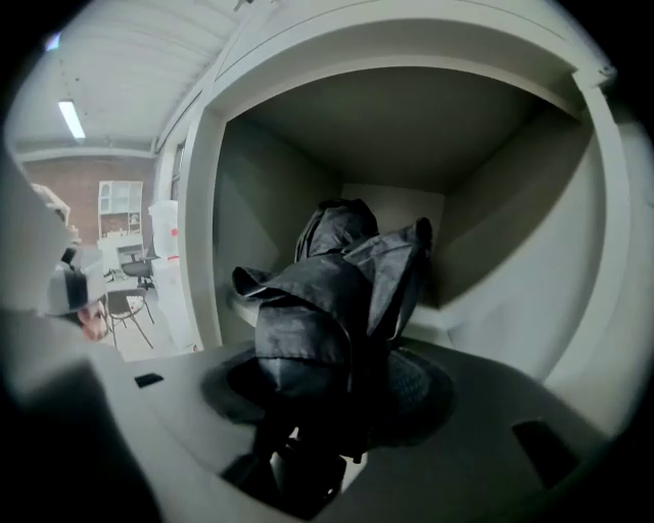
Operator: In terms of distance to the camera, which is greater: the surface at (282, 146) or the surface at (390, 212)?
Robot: The surface at (390, 212)
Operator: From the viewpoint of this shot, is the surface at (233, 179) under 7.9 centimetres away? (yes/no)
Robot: No
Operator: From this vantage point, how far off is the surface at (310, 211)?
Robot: 32.4 centimetres
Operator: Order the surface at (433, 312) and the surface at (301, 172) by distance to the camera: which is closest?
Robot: The surface at (433, 312)
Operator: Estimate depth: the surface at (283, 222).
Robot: 26.1 centimetres
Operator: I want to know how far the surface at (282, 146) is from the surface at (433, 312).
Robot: 37.1 centimetres
